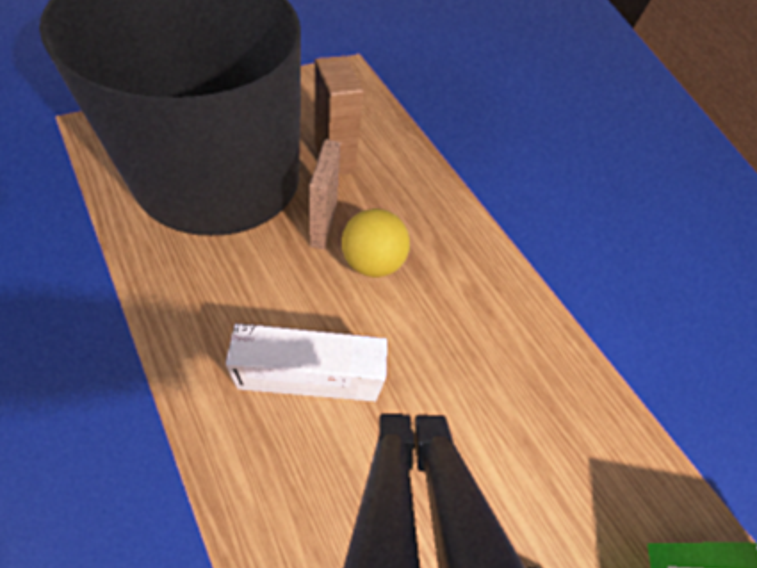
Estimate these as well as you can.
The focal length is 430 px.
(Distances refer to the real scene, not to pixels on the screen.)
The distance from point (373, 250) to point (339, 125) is 8.4 cm.
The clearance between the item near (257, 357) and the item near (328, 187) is 6.9 cm.
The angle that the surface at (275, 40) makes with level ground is 88 degrees.
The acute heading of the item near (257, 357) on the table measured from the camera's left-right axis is 3 degrees.
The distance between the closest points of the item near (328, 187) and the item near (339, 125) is 2.3 cm.
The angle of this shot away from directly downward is 33 degrees.
